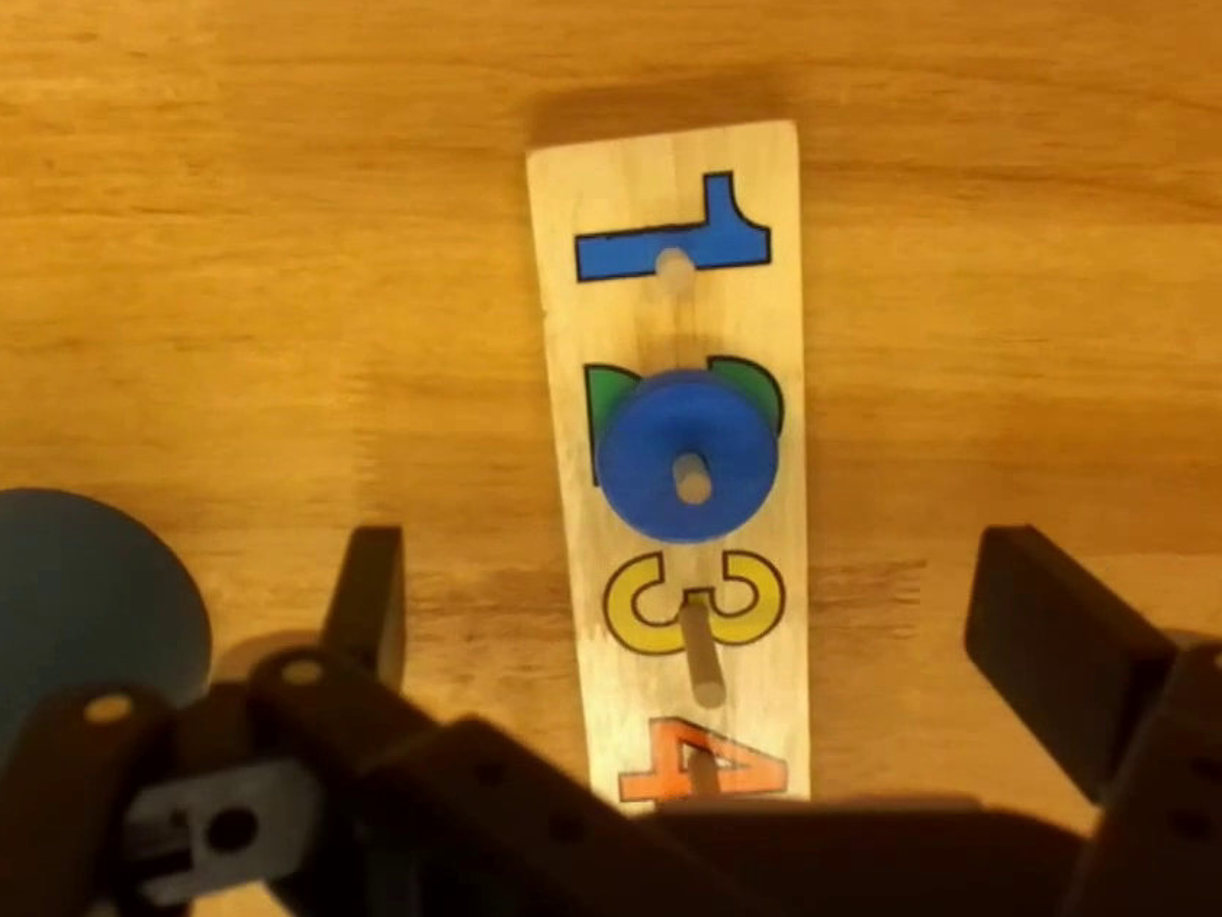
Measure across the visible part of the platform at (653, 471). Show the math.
Real size ≈ 5.5 cm
Edge pixels: (559, 480), (804, 459)
Size in pixels = √((804 - 559)² + (480 - 459)²) = 246 px
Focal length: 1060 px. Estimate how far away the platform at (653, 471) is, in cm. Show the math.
Depth = focal length · real size / size in pixels = 1060 · 5.5 / 246 = 23.7 cm
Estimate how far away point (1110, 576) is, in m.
0.250
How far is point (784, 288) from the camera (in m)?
0.224
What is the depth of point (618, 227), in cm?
22.2
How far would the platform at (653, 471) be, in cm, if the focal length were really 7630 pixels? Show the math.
Depth = focal length · real size / size in pixels = 7630 · 5.5 / 246 = 170.6 cm
